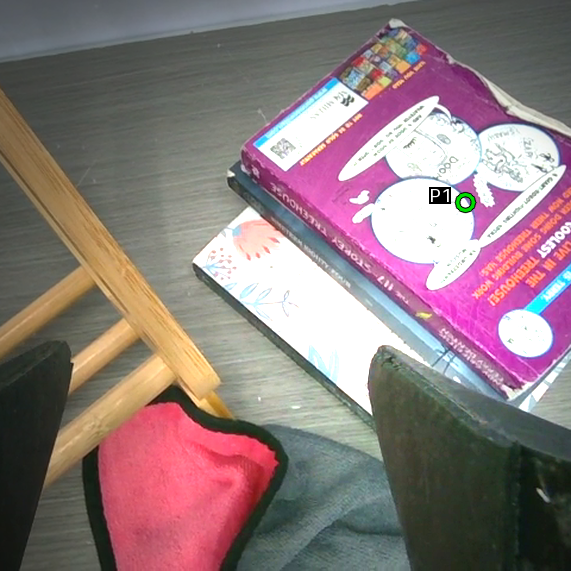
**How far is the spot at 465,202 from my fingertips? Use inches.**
The fingertips are 7.3 inches from the spot at 465,202.

